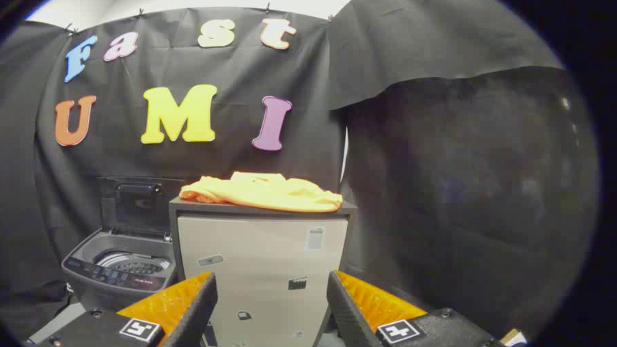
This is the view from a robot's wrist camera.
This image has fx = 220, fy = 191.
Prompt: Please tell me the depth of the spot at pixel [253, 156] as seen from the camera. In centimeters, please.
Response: ~101 cm.

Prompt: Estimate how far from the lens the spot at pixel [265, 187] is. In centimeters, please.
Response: ~50 cm.

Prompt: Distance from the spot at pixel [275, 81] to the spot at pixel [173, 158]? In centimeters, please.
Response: ~64 cm.

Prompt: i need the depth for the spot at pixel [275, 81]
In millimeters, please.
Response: ~982 mm.

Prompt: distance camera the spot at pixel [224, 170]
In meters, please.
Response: ~0.97 m.

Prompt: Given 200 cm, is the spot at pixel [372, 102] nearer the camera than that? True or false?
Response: True.

